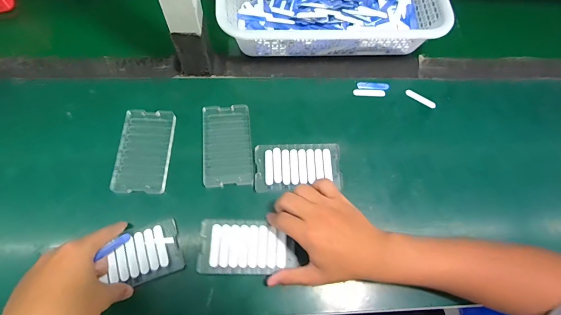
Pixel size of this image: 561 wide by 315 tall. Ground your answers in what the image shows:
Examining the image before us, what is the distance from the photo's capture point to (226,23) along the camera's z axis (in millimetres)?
468

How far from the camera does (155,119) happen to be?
46.9cm

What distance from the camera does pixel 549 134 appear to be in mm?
524

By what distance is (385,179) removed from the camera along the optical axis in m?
0.458

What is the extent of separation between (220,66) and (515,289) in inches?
19.40

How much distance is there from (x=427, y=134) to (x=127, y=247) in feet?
1.497

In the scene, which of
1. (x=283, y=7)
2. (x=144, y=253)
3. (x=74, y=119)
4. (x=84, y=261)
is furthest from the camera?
(x=283, y=7)

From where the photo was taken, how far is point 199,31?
16.65 inches

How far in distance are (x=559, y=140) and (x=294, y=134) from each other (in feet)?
1.469

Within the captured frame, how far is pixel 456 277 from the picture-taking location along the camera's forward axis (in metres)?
0.353

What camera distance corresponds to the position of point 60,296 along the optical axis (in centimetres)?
29.2

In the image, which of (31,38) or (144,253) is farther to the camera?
(31,38)

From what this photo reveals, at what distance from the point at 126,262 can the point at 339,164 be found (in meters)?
0.307

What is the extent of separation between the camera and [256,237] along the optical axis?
0.415 m

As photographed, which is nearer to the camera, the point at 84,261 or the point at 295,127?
the point at 84,261

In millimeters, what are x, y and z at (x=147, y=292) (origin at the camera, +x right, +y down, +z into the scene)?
(-160, 163, 391)

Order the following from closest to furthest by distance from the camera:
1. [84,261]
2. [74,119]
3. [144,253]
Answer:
1. [84,261]
2. [144,253]
3. [74,119]

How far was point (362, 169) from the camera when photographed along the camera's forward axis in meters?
0.461

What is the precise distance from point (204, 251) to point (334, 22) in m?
0.405

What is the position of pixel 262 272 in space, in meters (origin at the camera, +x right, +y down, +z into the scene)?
(-0.021, 0.144, 0.399)

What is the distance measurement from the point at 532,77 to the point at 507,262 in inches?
14.67

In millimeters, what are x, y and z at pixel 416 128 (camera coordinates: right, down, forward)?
(216, -46, 497)

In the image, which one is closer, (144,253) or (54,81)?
(144,253)
